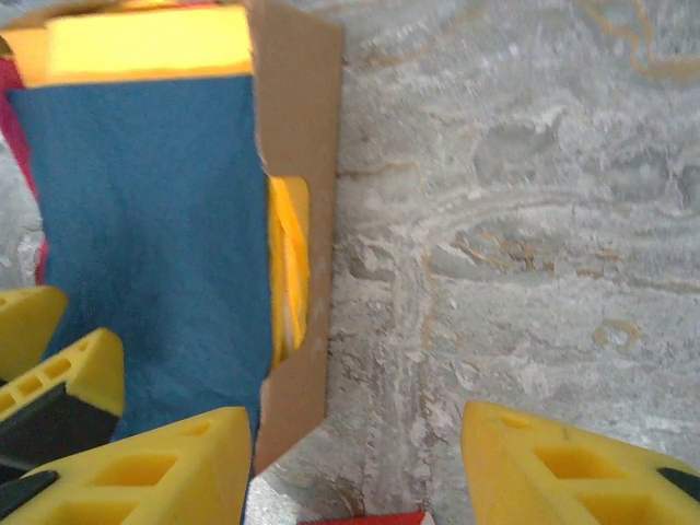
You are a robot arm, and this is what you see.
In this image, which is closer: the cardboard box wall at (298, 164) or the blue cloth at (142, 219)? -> The cardboard box wall
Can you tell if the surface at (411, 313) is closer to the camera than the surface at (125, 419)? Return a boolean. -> True
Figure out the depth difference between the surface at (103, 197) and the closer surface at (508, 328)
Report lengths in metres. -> 0.047 meters
